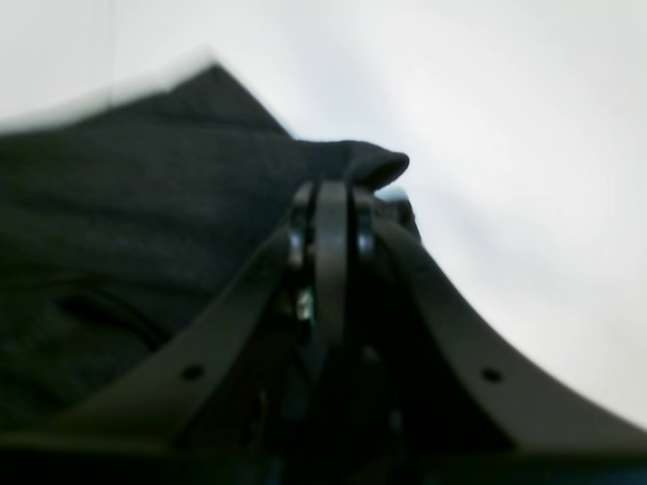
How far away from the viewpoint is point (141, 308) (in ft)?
0.55

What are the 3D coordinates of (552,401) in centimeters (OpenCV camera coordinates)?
(3.2, 2.3, 5.0)

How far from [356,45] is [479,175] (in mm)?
88

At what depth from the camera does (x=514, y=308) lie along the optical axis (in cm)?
15.7

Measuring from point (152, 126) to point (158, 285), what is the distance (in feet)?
0.24

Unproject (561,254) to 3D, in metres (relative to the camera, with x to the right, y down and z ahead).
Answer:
(0.104, 0.005, 0.156)

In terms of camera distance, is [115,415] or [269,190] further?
[269,190]

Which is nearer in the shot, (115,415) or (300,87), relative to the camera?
(115,415)

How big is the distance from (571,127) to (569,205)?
3.6cm

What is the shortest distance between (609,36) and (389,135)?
0.11 meters

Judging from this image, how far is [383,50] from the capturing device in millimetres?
179

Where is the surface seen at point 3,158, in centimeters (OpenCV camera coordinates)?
(-15.5, -4.1, 18.5)

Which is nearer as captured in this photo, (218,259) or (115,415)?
(115,415)

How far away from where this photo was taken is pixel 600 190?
0.513ft

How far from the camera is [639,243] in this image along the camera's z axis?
0.15m

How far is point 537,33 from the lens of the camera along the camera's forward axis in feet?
0.55

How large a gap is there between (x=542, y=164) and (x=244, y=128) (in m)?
0.14

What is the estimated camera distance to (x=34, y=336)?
0.570ft

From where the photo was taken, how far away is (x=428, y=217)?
0.17m

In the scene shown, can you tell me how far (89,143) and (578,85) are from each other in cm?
22.8

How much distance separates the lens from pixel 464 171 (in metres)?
0.17
